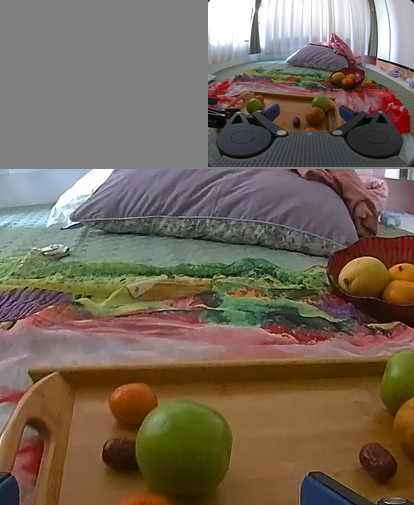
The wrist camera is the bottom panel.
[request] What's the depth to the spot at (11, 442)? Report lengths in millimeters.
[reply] approx. 244 millimeters
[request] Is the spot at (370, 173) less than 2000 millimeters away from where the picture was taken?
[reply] yes
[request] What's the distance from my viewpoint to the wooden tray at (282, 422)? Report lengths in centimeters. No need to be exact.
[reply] approx. 34 centimeters
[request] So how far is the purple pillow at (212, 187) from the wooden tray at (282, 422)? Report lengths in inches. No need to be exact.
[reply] approx. 29 inches
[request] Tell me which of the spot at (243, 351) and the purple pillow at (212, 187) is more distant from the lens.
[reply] the purple pillow at (212, 187)
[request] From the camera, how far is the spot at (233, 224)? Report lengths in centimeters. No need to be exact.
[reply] approx. 94 centimeters
